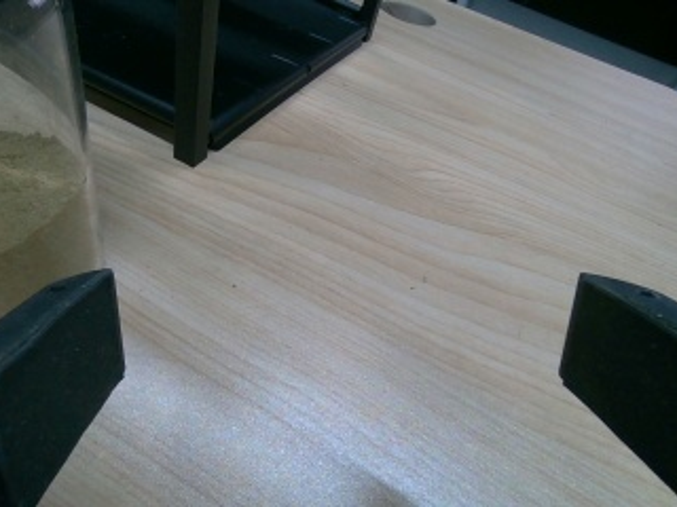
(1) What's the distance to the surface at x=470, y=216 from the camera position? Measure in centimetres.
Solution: roughly 14.5 cm
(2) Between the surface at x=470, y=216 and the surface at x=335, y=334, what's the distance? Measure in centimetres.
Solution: roughly 6.8 cm
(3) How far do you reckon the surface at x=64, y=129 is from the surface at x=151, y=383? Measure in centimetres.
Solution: roughly 4.5 cm
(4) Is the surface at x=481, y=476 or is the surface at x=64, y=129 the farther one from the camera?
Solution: the surface at x=481, y=476
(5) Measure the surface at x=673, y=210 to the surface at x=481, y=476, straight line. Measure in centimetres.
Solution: roughly 15.5 cm
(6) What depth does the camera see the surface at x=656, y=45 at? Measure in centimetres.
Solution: roughly 122.3 cm
